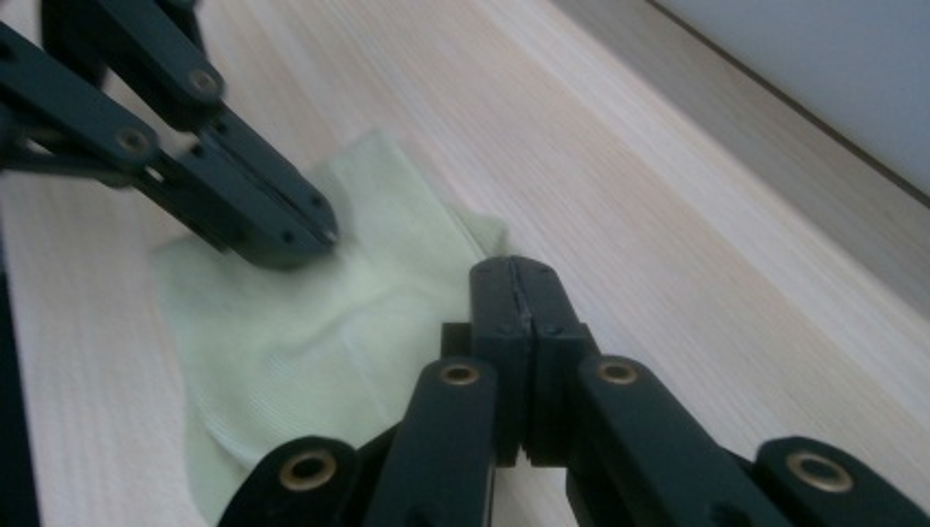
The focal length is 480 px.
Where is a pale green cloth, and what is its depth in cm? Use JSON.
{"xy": [308, 343], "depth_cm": 13.3}
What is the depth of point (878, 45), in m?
0.127
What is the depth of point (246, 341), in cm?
13.4
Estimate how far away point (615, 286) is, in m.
0.136
